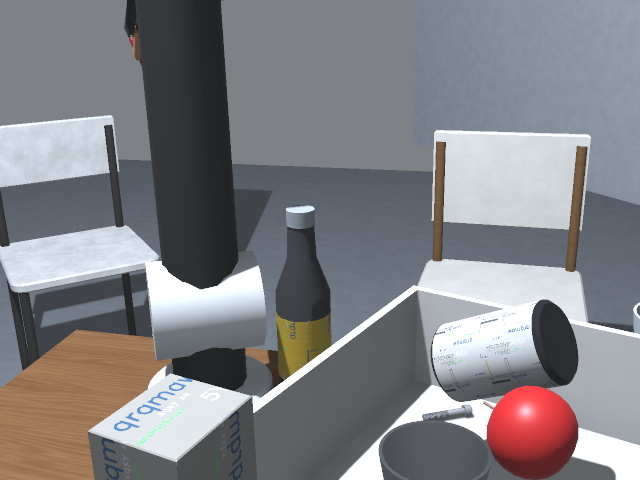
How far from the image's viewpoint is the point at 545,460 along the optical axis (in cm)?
56.3

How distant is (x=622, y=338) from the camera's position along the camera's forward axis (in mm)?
715

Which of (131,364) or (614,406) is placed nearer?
(614,406)

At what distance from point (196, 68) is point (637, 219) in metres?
3.818

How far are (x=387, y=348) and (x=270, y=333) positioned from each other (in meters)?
2.016

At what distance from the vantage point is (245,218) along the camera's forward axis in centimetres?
419.2

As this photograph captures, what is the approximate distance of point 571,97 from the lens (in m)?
4.568

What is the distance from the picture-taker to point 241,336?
2.490 ft

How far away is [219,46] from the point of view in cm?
69.8

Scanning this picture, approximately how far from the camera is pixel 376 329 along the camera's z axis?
29.91 inches

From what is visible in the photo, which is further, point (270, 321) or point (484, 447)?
point (270, 321)

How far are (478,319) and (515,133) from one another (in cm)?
146.3

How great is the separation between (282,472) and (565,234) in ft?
11.223

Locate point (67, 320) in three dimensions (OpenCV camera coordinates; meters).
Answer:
(-1.018, 0.324, 2.927)

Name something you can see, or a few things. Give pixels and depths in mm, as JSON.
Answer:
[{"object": "can", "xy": [505, 351], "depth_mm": 608}]

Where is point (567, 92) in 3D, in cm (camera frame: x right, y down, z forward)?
(156.4, -93.2, 458.9)

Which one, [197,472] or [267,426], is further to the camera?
[267,426]

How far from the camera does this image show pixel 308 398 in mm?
665
